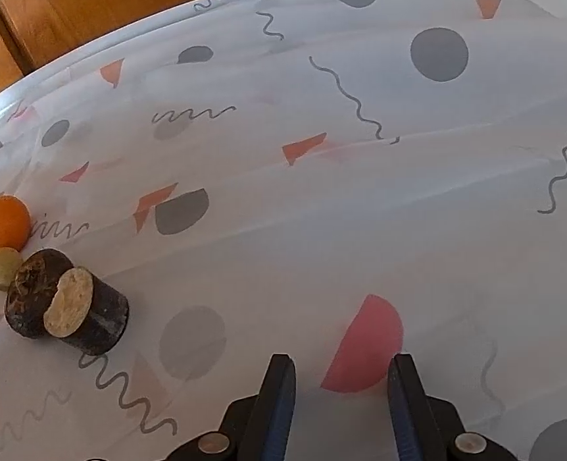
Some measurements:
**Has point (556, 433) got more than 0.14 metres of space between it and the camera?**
Nope.

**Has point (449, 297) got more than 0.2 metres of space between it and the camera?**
Nope.

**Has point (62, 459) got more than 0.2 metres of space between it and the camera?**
Nope.

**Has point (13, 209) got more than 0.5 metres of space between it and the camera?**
Nope.

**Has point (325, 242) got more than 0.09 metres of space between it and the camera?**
Yep.

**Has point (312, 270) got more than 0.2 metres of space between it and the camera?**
Nope.

